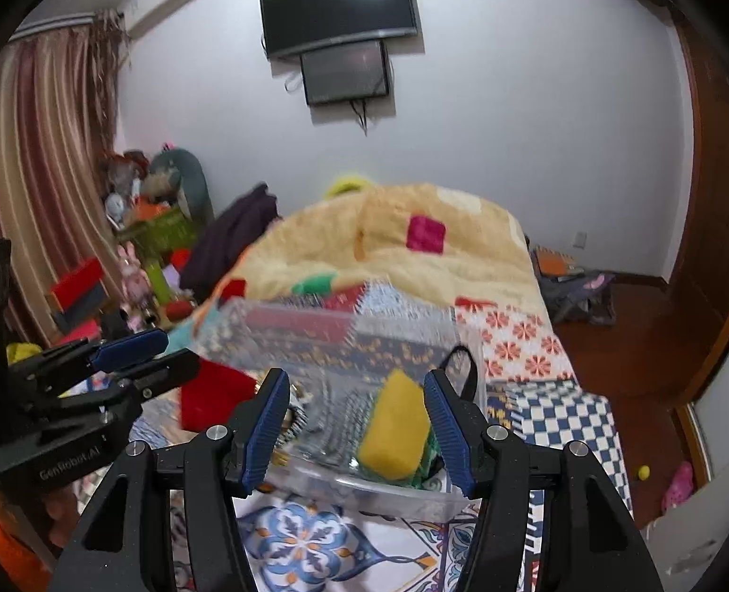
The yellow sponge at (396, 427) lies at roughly 16 centimeters from the camera.
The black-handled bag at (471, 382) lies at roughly 20 centimeters from the camera.
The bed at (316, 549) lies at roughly 15 centimeters from the camera.
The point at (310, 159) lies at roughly 138 centimeters from the camera.
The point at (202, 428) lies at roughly 15 centimeters from the camera.
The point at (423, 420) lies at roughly 17 centimeters from the camera.
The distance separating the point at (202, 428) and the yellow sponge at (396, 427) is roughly 12 centimeters.
